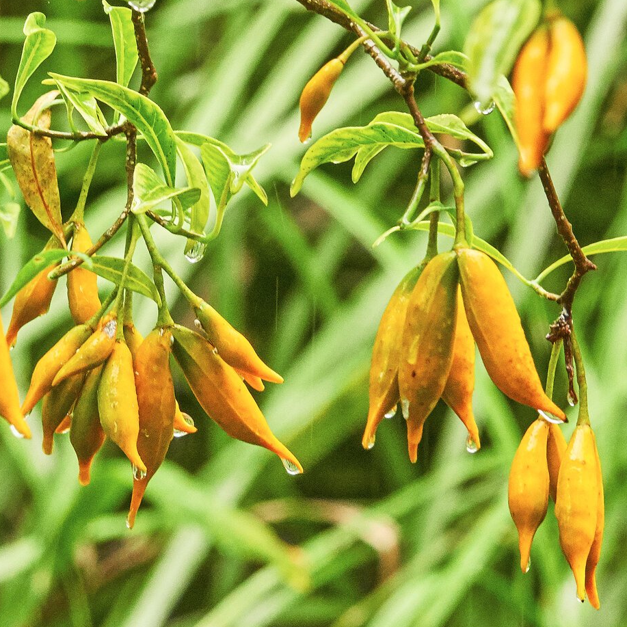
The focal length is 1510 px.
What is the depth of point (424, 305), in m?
0.364
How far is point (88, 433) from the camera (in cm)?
37.4
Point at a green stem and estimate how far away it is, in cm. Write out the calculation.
Location: (581, 381)
Opposite edges: (573, 329), (586, 424)
Size in pixels = sqrt((586 - 573)^2 + (424 - 329)^2) = 96 px
Physical size ≈ 2.5 cm
Depth = focal length * physical size / size in pixels = 1510 * 2.5 / 96 = 39.3 cm
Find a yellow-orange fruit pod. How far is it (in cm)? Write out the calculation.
Location: (428, 344)
Opposite edges: (411, 461), (444, 251)
Size in pixels = sqrt((444 - 411)^2 + (461 - 251)^2) = 213 px
Physical size ≈ 5.1 cm
Depth = focal length * physical size / size in pixels = 1510 * 5.1 / 213 = 36.2 cm
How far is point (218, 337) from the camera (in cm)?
38.8
